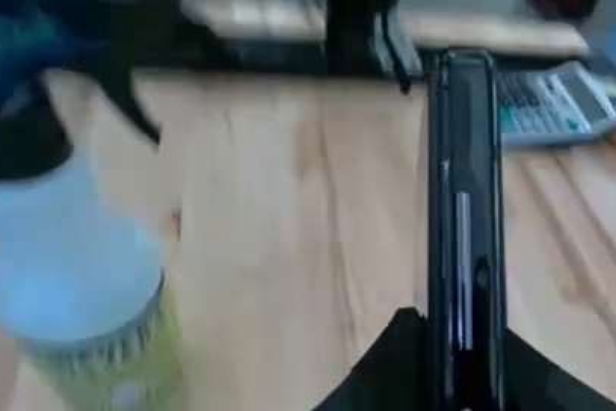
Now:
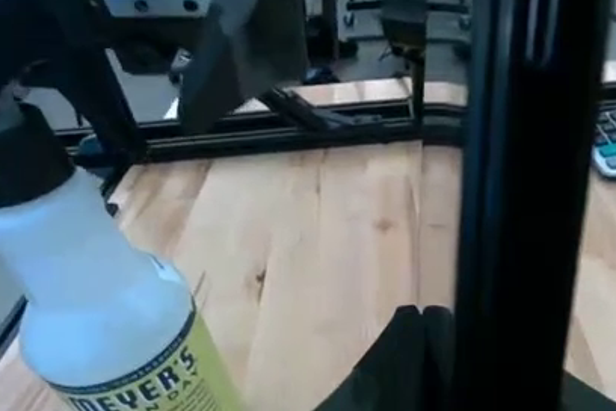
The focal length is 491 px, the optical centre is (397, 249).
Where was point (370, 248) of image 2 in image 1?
[287, 194]
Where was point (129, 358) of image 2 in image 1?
[111, 319]
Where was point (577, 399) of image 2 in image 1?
on the gripper
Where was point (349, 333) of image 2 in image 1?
[273, 277]
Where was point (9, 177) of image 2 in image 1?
[11, 152]
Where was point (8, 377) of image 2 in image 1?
out of view
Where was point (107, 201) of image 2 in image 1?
out of view
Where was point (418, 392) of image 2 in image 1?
on the gripper
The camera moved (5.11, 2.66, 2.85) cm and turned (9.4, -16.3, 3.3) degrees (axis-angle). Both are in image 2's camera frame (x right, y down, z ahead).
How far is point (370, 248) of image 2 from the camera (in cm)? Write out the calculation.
Match in image 1: (287, 194)
Lens distortion: small
Without the rotation = (287, 194) rotated by (-9.4, 16.3, -3.3) degrees = (428, 278)
Parallax in x = 428 - 370 = 58 px
Pixels from centre = 428 - 397 = 31 px
Depth = (focal length * move right - pixels from centre * move ahead) / parallax = (491 * 5.11 - 31 * 2.85) / 58 = (2509.01 - 88.35) / 58 = 2420.66 / 58 = 41.7 cm
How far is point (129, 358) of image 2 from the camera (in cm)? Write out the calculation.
Match in image 1: (111, 319)
Lens distortion: small
Without the rotation = (111, 319) rotated by (-9.4, 16.3, -3.3) degrees = (275, 403)
Parallax in x = 275 - 129 = 146 px
Pixels from centre = 275 - 397 = -122 px
Depth = (focal length * move right - pixels from centre * move ahead) / parallax = (491 * 5.11 - (-122) * 2.85) / 146 = (2509.01 - (-347.7)) / 146 = 2856.71 / 146 = 19.6 cm
